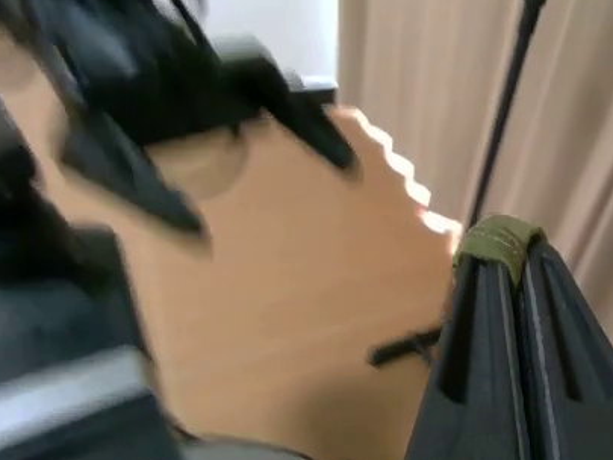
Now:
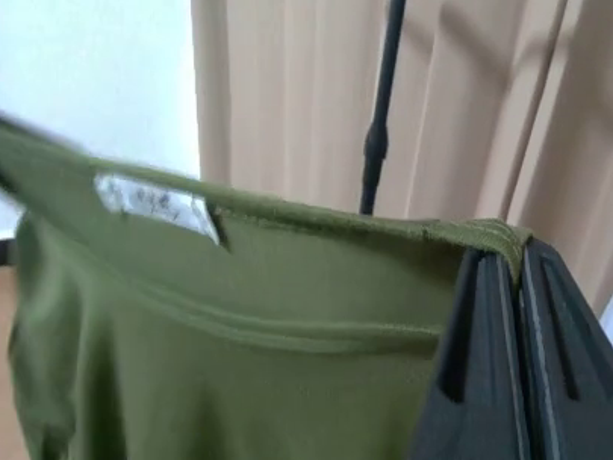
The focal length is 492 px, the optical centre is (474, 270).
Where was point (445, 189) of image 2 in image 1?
[594, 55]
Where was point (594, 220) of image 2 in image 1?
out of view
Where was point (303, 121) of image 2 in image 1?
out of view
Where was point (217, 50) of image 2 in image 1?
out of view
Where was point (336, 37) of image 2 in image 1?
out of view
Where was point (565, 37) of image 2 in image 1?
out of view
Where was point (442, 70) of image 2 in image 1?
out of view
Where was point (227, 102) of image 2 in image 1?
out of view
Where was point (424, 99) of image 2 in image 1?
out of view
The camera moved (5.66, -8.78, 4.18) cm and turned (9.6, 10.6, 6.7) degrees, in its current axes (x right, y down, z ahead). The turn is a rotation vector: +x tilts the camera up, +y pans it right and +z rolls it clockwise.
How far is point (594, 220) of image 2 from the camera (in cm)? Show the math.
Match in image 1: out of view, so can't triangulate
Depth ≈ 61.1 cm
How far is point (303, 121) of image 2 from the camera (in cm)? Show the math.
Match in image 1: out of view, so can't triangulate
Depth ≈ 105.6 cm
